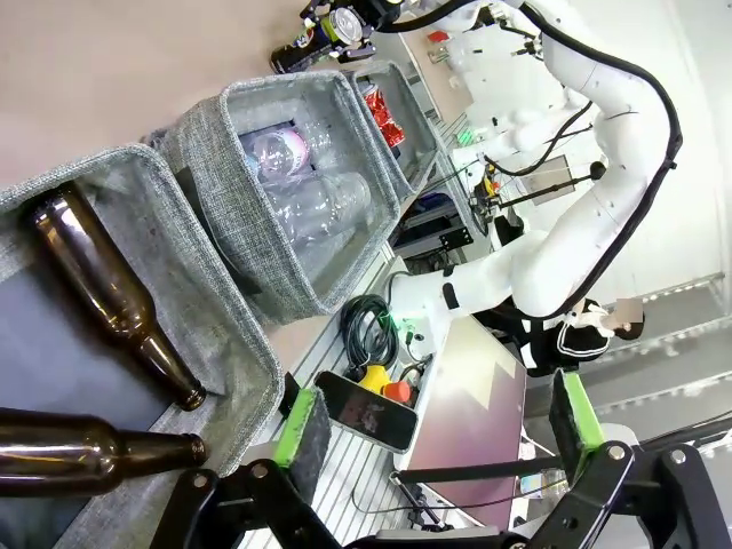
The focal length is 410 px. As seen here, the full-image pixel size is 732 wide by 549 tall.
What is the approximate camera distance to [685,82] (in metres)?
2.178

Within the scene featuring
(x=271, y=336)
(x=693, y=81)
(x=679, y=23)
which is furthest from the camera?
(x=693, y=81)

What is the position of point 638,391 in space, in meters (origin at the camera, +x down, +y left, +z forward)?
(0.851, -2.086, 2.627)

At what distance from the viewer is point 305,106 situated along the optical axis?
52.8cm

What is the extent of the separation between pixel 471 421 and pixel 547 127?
55.36 inches

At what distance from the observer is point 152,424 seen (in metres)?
0.281

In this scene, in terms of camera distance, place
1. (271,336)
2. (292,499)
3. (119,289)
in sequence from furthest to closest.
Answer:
(271,336) > (119,289) > (292,499)

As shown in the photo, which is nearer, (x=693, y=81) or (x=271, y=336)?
(x=271, y=336)

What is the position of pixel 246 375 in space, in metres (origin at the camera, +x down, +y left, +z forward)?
(0.080, 0.101, 0.334)

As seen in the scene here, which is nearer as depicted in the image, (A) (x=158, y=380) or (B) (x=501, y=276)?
(A) (x=158, y=380)

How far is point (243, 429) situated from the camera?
28.9 centimetres

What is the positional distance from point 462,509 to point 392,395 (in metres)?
0.325

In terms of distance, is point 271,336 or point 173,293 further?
point 271,336

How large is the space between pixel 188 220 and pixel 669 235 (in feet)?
12.428

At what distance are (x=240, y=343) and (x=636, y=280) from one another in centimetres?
386.0

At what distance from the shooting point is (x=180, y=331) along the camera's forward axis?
319mm

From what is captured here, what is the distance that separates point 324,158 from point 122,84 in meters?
0.298

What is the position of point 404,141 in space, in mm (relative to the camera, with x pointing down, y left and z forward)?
(-302, -82, 863)

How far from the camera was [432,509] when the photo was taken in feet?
2.419

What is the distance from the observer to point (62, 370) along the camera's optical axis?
0.231 m

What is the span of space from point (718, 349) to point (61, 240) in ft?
12.152

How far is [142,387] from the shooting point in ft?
0.934

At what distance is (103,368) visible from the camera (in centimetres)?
26.0
